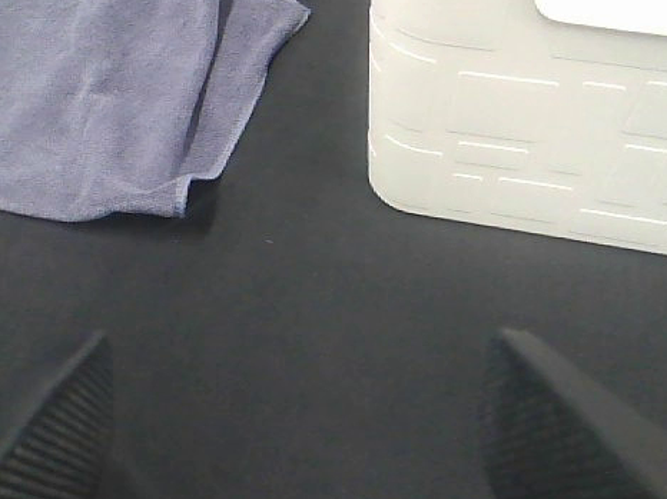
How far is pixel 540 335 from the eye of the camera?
41.1 cm

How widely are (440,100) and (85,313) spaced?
22.8cm

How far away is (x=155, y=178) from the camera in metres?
0.451

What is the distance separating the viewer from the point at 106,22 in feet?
1.803

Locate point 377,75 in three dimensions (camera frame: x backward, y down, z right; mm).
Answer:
(-369, -91, 23)

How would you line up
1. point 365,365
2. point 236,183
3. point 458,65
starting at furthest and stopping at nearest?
1. point 236,183
2. point 365,365
3. point 458,65

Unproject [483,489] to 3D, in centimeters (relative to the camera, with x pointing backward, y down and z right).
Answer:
(-36.1, 11.5, 7.1)

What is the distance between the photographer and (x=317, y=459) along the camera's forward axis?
1.192 ft

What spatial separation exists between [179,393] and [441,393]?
0.137 m

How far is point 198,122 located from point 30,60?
0.145 meters

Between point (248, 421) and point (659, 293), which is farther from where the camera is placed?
point (659, 293)

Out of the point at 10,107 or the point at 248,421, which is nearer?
the point at 248,421

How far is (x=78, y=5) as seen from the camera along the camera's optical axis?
56.7 centimetres

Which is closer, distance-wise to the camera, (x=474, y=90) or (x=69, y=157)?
(x=474, y=90)

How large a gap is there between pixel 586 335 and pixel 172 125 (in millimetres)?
292

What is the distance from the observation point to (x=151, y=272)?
422mm

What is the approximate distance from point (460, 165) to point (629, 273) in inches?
4.91

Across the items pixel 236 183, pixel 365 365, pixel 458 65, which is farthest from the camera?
pixel 236 183

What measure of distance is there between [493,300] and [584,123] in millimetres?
116

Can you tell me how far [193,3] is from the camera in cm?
56.8

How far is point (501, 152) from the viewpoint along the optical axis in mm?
389

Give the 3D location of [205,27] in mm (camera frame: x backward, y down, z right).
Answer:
(-549, -175, -101)

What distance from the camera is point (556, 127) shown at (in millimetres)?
366
